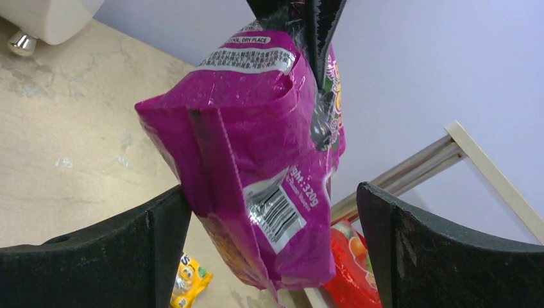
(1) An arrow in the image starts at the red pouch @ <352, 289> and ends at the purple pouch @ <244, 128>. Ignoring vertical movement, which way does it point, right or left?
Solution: Left.
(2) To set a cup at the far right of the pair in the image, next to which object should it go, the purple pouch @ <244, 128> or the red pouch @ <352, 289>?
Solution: The red pouch.
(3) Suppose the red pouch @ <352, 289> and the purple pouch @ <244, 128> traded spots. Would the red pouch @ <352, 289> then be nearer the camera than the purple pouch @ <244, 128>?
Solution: Yes.
